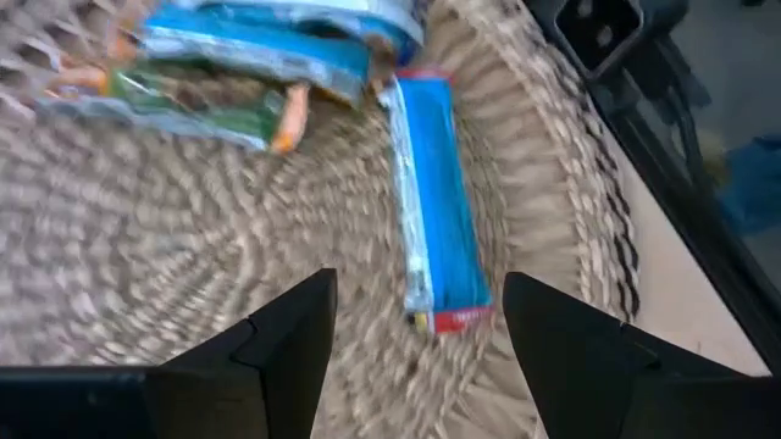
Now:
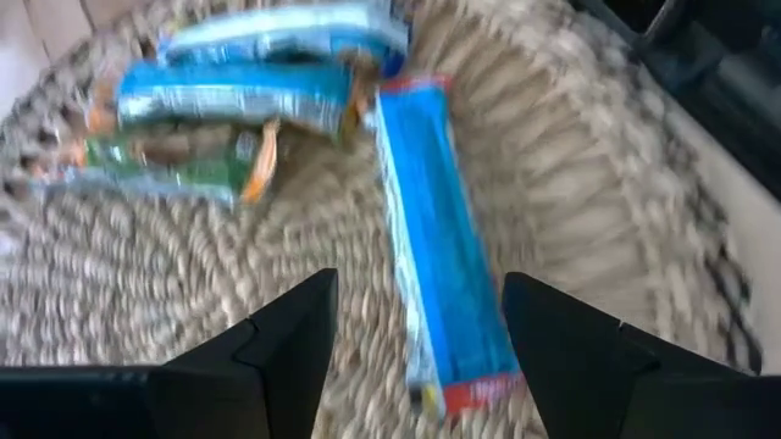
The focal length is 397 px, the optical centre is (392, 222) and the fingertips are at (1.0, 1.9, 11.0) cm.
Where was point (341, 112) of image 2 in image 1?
[361, 88]
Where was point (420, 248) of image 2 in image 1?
[428, 210]
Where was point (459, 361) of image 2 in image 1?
[450, 295]
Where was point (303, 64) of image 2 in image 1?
[333, 40]
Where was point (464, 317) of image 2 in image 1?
[457, 264]
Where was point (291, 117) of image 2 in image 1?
[323, 85]
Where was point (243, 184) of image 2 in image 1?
[272, 137]
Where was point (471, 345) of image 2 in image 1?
[460, 284]
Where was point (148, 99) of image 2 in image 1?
[177, 42]
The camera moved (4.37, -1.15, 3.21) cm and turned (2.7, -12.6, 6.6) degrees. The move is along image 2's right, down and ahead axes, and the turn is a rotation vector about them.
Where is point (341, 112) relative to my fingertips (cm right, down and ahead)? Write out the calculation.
Match in image 1: (361, 88)
Lens distortion: small
Without the rotation = (361, 88) rotated by (-2.7, 12.6, -6.6) degrees = (434, 108)
Parallax in x = 434 - 341 = 93 px
Pixels from centre = 434 - 392 = 42 px
Depth = (focal length * move right - pixels from centre * move ahead) / parallax = (397 * 4.37 - 42 * 3.21) / 93 = (1734.89 - 134.82) / 93 = 1600.07 / 93 = 17.2 cm
Right of the camera = (x - centre x) * depth / focal length = (341 - 392) * 17.2 / 397 = -2.2 cm
Down from the camera = (y - centre y) * depth / focal length = (112 - 222) * 17.2 / 397 = -4.8 cm
Offset = (right, down, depth) - fingertips = (-2.2, -4.8, 17.2) - (1.0, 1.9, 11.0) = (-3.2, -6.7, 6.2) cm
If I closed now, would that point be between the fingertips? no
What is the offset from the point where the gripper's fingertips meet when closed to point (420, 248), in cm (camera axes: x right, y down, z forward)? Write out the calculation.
Match in image 1: (428, 210)
Lens distortion: small
Without the rotation = (428, 210) rotated by (-2.7, 12.6, -6.6) degrees = (518, 219)
Parallax in x = 518 - 420 = 98 px
Pixels from centre = 518 - 392 = 126 px
Depth = (focal length * move right - pixels from centre * move ahead) / parallax = (397 * 4.37 - 126 * 3.21) / 98 = (1734.89 - 404.46) / 98 = 1330.43 / 98 = 13.6 cm
Right of the camera = (x - centre x) * depth / focal length = (420 - 392) * 13.6 / 397 = 1.0 cm
Down from the camera = (y - centre y) * depth / focal length = (248 - 222) * 13.6 / 397 = 0.9 cm
Offset = (right, down, depth) - fingertips = (1.0, 0.9, 13.6) - (1.0, 1.9, 11.0) = (0.0, -1.0, 2.6) cm
If I closed now, would that point be between the fingertips? no
